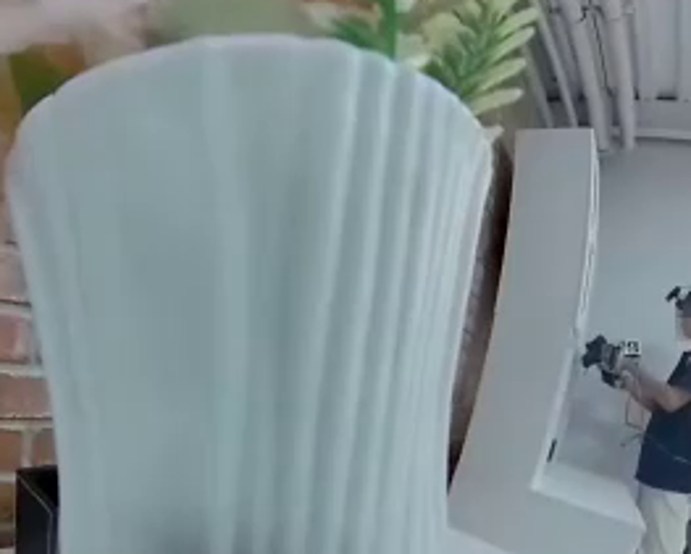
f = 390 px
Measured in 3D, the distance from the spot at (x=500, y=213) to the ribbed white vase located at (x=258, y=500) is 152.0 cm.
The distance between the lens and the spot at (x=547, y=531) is 102.5 cm.
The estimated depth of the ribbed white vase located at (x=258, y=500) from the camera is 4.6 cm.
